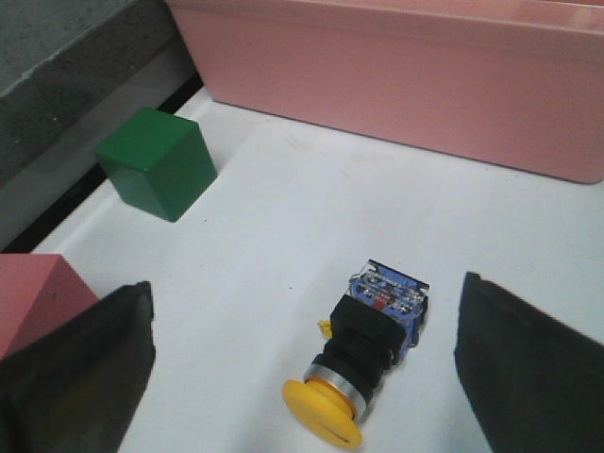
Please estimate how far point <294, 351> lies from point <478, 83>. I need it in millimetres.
I get 172 millimetres.
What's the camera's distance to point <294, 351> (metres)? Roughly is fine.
About 0.24 metres from the camera.
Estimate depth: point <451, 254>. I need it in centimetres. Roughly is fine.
26 centimetres.
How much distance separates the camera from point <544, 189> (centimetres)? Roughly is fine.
Depth: 28 centimetres.
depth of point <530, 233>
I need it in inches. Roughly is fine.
It's roughly 10 inches from the lens.
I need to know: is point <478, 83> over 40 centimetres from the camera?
no
